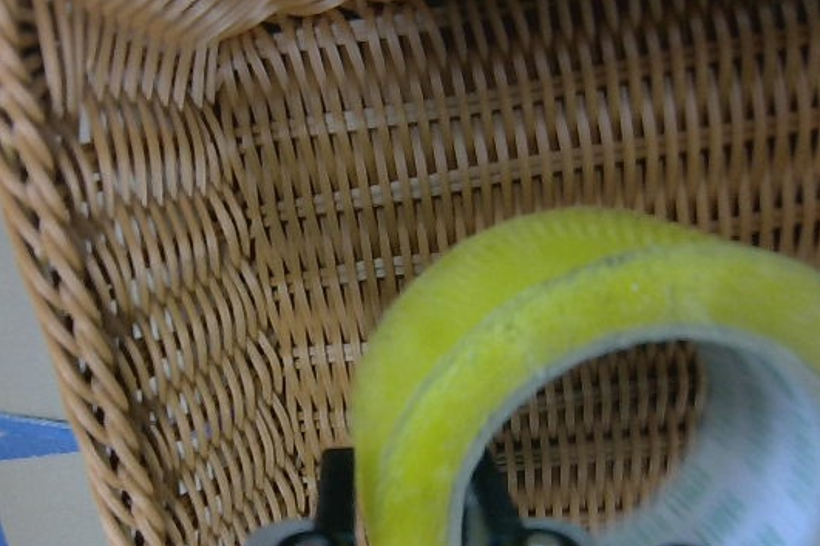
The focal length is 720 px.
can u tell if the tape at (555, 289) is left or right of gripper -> right
